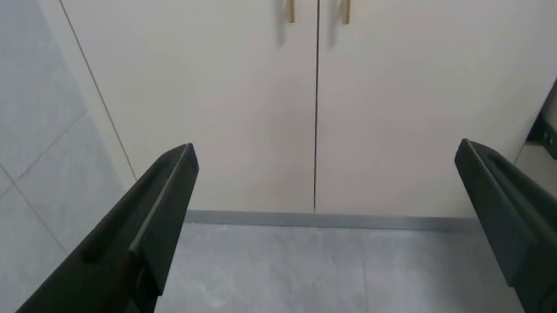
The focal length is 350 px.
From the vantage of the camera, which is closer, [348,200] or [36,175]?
[36,175]

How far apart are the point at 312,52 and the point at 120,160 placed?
1.591ft

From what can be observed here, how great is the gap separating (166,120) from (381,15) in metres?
0.433

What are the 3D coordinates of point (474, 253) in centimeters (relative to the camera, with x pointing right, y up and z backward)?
(50.2, -24.7, -85.8)

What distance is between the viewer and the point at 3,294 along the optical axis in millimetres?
532

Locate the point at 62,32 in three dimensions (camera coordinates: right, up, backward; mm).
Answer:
(-355, 203, -605)

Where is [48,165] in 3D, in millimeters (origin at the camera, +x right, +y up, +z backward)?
(-383, -16, -607)

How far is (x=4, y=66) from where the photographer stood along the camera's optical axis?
524mm

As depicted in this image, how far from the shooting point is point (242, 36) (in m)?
0.570

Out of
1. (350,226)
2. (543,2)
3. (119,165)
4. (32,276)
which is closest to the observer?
(543,2)

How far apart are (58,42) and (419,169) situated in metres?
0.700

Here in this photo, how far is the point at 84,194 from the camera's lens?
70.1 cm

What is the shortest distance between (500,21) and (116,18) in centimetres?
59.1

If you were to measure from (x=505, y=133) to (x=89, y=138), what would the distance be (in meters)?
0.796

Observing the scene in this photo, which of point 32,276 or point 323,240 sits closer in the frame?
point 32,276

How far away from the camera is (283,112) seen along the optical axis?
65.6cm

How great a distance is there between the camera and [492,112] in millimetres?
607

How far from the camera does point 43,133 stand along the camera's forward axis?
595 millimetres

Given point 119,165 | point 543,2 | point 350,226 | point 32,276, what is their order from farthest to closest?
1. point 350,226
2. point 119,165
3. point 32,276
4. point 543,2

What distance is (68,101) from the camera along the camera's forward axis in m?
0.646

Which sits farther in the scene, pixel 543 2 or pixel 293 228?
pixel 293 228

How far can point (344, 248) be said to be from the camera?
2.982 ft

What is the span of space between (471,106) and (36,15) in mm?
728
